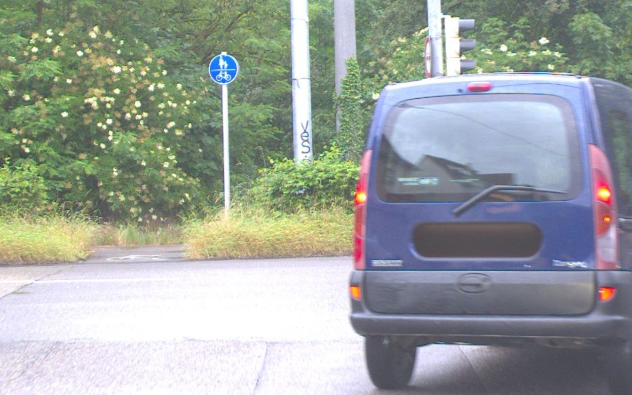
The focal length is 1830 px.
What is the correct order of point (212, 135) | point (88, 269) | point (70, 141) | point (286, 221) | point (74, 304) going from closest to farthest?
point (74, 304) < point (88, 269) < point (286, 221) < point (70, 141) < point (212, 135)

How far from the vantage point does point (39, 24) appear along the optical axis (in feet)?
108

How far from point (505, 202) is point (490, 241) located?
0.26 meters

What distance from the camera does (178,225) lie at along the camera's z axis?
3013 centimetres

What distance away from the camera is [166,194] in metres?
30.6

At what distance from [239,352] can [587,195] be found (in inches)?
152

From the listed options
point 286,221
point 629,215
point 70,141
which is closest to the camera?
point 629,215

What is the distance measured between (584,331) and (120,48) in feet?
73.1

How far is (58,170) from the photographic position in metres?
30.0

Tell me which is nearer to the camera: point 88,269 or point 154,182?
point 88,269

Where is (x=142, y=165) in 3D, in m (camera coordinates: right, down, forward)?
(-2.90, -0.54, 30.61)

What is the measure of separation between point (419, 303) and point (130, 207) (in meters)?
21.6

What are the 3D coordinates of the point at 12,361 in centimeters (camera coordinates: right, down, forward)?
(-204, 109, 1232)

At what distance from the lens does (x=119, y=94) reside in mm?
30334

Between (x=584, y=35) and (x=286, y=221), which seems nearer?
(x=286, y=221)

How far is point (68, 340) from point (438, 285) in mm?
4543

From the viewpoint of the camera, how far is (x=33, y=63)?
99.0 feet

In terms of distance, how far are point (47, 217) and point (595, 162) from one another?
55.0 feet

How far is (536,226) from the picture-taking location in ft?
31.8

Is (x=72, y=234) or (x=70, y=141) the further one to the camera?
(x=70, y=141)

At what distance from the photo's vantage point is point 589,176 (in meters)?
9.71

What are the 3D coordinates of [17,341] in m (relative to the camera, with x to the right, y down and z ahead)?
(-2.19, 1.04, 13.44)

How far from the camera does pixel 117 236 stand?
29.5 meters
